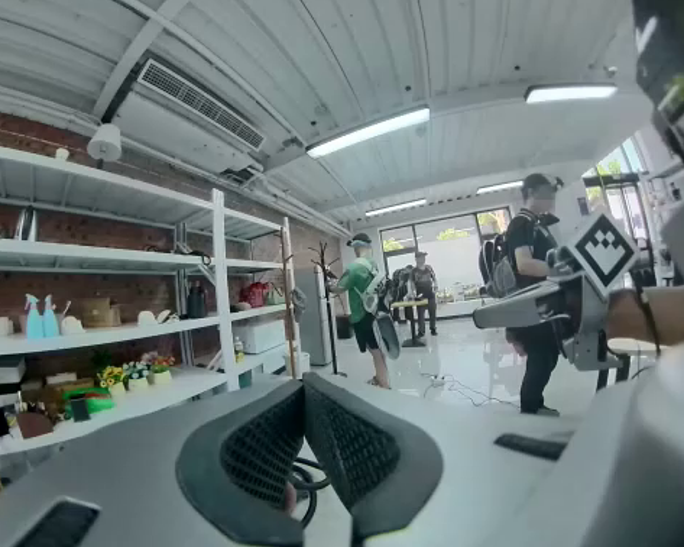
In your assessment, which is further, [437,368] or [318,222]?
[318,222]

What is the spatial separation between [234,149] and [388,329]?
2.251m

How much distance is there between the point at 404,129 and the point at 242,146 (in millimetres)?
1899

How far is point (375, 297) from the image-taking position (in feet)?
6.754

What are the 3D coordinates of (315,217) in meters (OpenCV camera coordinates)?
(-0.477, -1.064, 4.043)

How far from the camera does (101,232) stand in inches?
39.14

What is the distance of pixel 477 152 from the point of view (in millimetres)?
3028

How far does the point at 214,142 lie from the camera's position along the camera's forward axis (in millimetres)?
1549

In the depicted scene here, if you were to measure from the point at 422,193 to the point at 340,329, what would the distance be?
3453 mm

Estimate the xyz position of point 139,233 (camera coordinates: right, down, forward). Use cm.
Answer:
(-161.9, -33.6, 128.8)

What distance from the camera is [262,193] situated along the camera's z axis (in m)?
2.606

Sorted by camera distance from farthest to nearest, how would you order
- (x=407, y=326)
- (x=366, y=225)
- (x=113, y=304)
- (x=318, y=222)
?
(x=366, y=225)
(x=407, y=326)
(x=318, y=222)
(x=113, y=304)

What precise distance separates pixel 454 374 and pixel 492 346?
1.167 meters

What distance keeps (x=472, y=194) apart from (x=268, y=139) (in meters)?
5.132

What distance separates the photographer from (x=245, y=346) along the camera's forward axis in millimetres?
1785

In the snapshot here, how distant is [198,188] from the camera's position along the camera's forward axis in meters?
1.918

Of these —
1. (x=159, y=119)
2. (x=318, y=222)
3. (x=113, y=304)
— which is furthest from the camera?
(x=318, y=222)

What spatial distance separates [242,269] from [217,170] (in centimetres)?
113.0

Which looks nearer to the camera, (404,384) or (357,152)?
(404,384)

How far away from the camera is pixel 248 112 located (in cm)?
166.4

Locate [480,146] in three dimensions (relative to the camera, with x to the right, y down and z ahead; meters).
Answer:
(2.175, -1.895, 2.873)

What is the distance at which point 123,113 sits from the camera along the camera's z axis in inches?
33.91
